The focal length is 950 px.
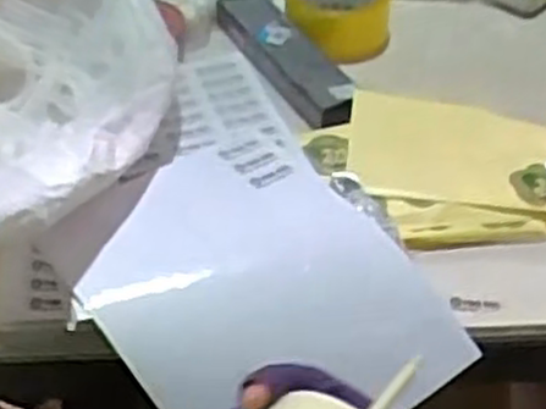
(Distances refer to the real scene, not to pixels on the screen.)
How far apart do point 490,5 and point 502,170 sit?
24.6 centimetres

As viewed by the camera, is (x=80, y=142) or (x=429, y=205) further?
(x=429, y=205)

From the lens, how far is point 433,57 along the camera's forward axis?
2.928 ft

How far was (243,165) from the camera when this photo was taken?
713mm

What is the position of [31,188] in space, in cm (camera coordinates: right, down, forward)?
(-14.5, -0.9, 58.7)

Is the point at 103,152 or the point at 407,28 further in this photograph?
the point at 407,28

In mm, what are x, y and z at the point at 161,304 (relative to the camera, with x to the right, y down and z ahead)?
(-75, 68, 651)

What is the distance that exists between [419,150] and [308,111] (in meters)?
0.103

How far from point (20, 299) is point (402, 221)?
10.90 inches

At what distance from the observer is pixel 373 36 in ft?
2.933

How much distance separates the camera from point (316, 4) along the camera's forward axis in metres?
0.886

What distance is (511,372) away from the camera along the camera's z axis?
2.242 ft

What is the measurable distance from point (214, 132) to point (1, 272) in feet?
0.625

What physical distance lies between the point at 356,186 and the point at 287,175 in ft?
0.171

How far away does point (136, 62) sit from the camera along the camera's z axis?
2.411 ft

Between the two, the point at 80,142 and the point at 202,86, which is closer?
the point at 80,142

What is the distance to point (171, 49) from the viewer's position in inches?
30.34

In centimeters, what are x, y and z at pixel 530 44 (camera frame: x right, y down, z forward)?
(25.1, -15.6, 91.9)

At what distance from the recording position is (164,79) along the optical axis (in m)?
0.733

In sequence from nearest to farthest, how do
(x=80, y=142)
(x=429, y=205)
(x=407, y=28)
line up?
(x=80, y=142)
(x=429, y=205)
(x=407, y=28)

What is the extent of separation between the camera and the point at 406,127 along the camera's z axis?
777mm

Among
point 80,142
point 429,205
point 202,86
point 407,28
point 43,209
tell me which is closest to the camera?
point 43,209

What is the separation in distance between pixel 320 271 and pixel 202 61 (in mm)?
234
